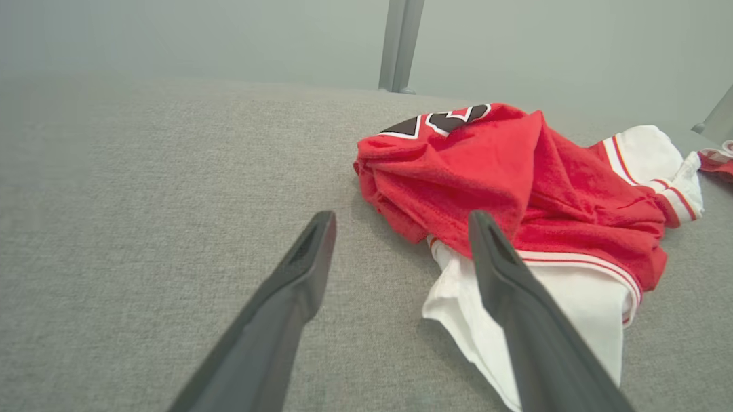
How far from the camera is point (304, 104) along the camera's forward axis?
0.370 meters

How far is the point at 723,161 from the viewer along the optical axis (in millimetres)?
354

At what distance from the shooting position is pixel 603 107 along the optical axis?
0.846 meters

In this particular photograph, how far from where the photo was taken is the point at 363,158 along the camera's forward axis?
0.214m

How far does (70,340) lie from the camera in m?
0.170

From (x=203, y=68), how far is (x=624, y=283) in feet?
2.548

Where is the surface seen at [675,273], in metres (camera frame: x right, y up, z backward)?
(0.246, -0.054, -0.239)

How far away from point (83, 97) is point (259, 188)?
0.768ft

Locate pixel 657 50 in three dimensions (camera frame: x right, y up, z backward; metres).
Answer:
(0.729, 0.392, -0.747)

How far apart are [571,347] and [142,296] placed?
209 mm

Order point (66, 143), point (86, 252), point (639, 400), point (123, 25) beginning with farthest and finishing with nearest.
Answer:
point (123, 25), point (66, 143), point (86, 252), point (639, 400)

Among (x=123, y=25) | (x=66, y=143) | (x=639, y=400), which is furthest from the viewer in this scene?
(x=123, y=25)

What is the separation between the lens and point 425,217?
0.650ft

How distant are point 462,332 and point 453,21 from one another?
2.288ft

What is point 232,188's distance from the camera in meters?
0.253

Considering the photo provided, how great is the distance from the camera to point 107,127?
0.299 metres

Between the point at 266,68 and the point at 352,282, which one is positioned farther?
the point at 266,68

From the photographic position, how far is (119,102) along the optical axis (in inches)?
13.04

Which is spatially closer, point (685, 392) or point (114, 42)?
point (685, 392)

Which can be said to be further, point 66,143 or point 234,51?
point 234,51

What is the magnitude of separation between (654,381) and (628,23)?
2.818 ft

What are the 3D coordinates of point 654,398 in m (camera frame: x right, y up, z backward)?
(0.171, -0.115, -0.177)

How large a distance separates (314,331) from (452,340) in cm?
7.9
